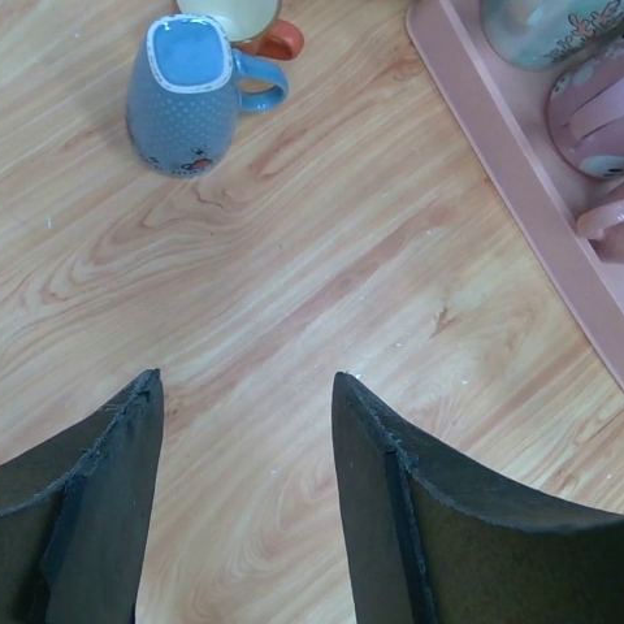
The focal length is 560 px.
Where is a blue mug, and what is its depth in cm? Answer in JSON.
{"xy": [186, 98], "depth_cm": 28.3}
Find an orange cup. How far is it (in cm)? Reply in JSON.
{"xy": [263, 35], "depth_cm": 32.9}
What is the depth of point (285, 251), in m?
0.373
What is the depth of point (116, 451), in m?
0.093
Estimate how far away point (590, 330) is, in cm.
40.1
